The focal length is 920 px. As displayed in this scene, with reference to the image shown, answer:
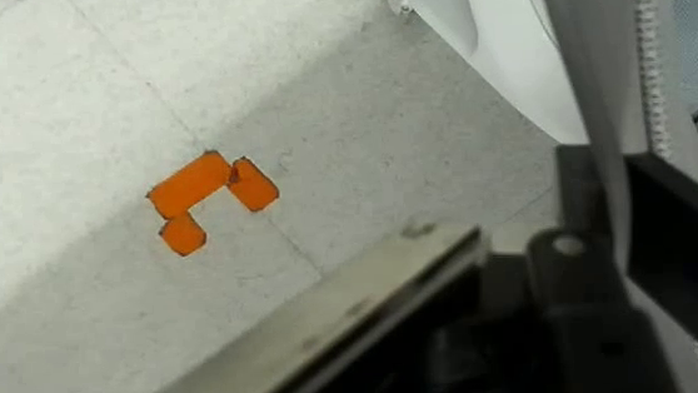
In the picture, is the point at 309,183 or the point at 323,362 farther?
the point at 309,183

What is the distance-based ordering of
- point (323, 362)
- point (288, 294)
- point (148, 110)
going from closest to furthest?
1. point (323, 362)
2. point (148, 110)
3. point (288, 294)

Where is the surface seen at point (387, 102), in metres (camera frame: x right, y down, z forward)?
(0.050, -0.122, 1.173)

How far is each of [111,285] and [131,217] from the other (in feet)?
0.33

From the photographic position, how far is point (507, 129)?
119.4cm

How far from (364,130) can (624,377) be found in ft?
3.62

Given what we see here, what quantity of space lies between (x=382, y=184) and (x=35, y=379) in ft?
1.73

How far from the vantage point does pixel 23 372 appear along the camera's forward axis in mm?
1299

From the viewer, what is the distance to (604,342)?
0.312 ft

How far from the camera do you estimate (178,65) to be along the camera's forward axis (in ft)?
3.75

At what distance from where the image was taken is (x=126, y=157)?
118.7cm

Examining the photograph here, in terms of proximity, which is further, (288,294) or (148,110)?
(288,294)

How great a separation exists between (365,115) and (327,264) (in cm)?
21.6

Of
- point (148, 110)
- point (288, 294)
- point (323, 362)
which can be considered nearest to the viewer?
point (323, 362)

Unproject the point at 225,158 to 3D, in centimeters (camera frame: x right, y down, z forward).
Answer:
(-15.4, -5.0, 119.5)

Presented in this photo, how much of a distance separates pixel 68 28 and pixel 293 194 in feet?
1.11

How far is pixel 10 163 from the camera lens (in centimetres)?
118.4

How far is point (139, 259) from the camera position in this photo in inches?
48.99

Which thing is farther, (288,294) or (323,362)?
(288,294)

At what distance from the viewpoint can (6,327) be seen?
4.174ft

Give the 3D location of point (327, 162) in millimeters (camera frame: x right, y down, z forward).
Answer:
(-26, -46, 1202)

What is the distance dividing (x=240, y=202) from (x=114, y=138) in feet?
0.57

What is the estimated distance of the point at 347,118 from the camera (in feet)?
3.87
